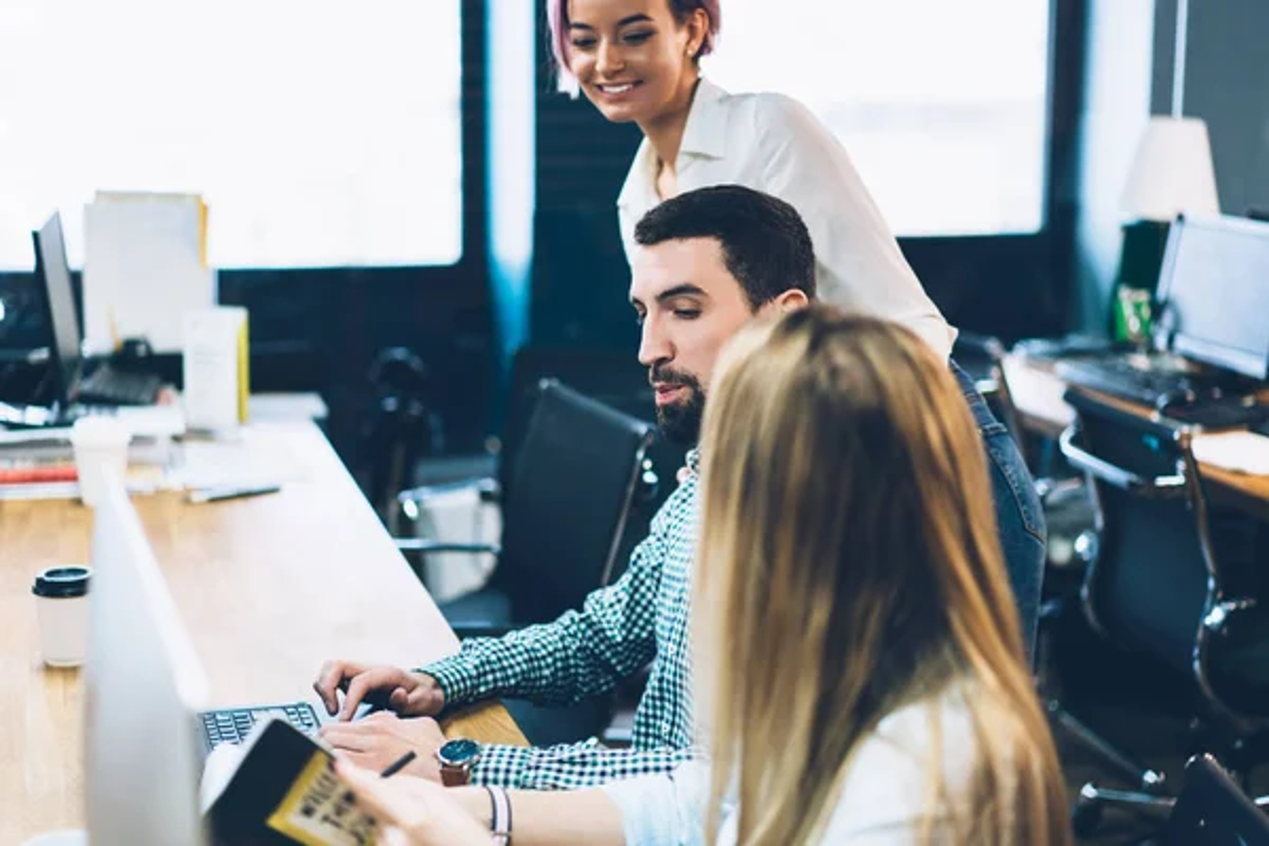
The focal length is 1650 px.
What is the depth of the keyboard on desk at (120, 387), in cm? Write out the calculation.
Edges: (81, 380), (162, 387)
Real span across the line of sight ≈ 17.8 cm
Apparent span = sqrt((162 - 81)^2 + (387 - 380)^2) = 81 px
Distance from the camera = focal length * real span / apparent span = 1650 * 17.8 / 81 = 362.6 cm
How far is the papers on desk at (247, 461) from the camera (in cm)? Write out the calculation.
Edges: (170, 470), (309, 468)
Real span across the line of sight ≈ 27.3 cm
Apparent span = sqrt((309 - 170)^2 + (470 - 468)^2) = 139 px
Distance from the camera = focal length * real span / apparent span = 1650 * 27.3 / 139 = 324.1 cm
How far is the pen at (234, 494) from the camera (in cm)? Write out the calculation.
Edges: (187, 497), (281, 487)
Real span across the line of sight ≈ 17.3 cm
Apparent span = sqrt((281 - 187)^2 + (497 - 487)^2) = 95 px
Distance from the camera = focal length * real span / apparent span = 1650 * 17.3 / 95 = 300.5 cm
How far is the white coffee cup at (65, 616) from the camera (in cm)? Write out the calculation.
Edges: (61, 565), (61, 667)
Real span across the line of sight ≈ 12.9 cm
Apparent span = 667 - 565 = 102 px
Distance from the camera = focal length * real span / apparent span = 1650 * 12.9 / 102 = 208.7 cm
